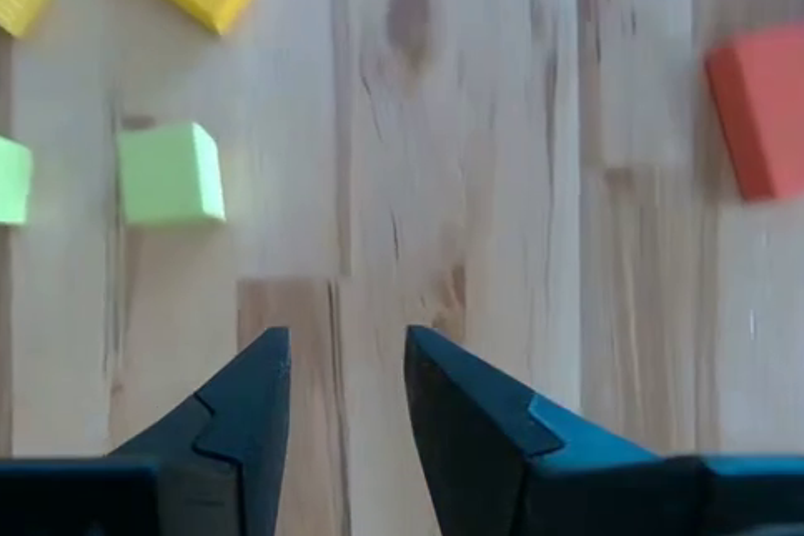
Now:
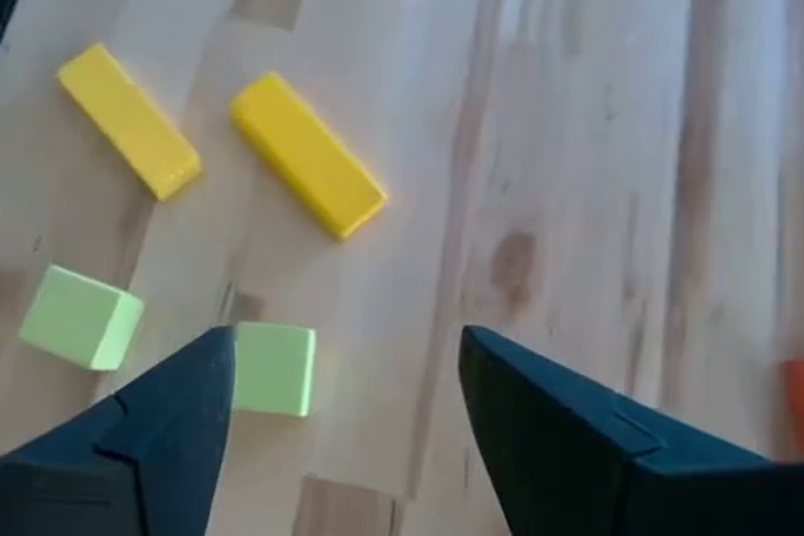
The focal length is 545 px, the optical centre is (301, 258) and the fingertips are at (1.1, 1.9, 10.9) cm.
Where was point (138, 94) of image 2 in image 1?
out of view
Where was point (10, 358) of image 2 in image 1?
out of view
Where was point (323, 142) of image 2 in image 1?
out of view
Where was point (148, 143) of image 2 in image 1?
out of view
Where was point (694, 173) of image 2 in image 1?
out of view
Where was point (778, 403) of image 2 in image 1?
[702, 99]
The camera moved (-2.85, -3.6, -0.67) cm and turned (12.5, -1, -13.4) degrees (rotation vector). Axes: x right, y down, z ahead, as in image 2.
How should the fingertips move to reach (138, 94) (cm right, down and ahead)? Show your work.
Match in image 1: out of view, so can't triangulate
Estimated depth ≈ 22.8 cm
Right of the camera = (x - centre x) × depth / focal length = (138 - 301) × 22.8 / 545 = -6.8 cm
Down from the camera = (y - centre y) × depth / focal length = (94 - 258) × 22.8 / 545 = -6.9 cm
From the fingertips = (right, down, depth) - fingertips = (-6.8, -6.9, 22.8) - (1.1, 1.9, 10.9) = (-7.9, -8.8, 11.9) cm
Would the fingertips close on that exact spot? no
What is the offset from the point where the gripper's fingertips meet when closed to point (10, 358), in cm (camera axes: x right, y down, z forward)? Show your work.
Match in image 1: out of view, so can't triangulate
Estimated depth ≈ 21.6 cm
Right of the camera = (x - centre x) × depth / focal length = (10 - 301) × 21.6 / 545 = -11.5 cm
Down from the camera = (y - centre y) × depth / focal length = (358 - 258) × 21.6 / 545 = 4.0 cm
From the fingertips = (right, down, depth) - fingertips = (-11.5, 4.0, 21.6) - (1.1, 1.9, 10.9) = (-12.6, 2.1, 10.7) cm
Would the fingertips close on that exact spot? no
